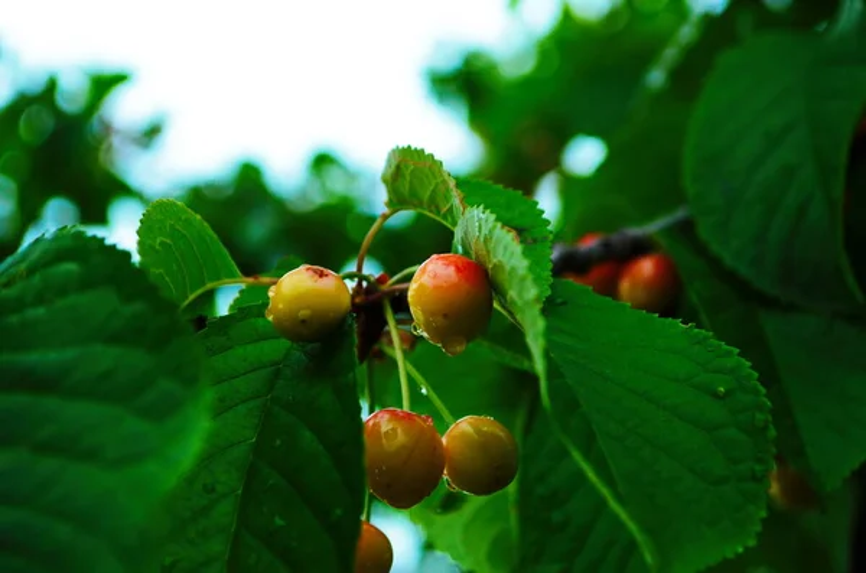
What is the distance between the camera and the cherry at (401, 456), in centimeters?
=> The camera is 25.9 cm from the cherry at (401, 456).
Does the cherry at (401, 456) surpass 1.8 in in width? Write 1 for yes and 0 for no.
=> 0
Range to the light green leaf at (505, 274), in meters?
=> Approximately 0.237 m.
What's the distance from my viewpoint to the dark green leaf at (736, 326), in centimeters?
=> It's about 36.6 cm away.
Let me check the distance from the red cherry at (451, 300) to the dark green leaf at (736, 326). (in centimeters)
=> Looks like 14.0 cm.
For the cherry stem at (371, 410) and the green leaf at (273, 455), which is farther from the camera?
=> I'd go with the cherry stem.
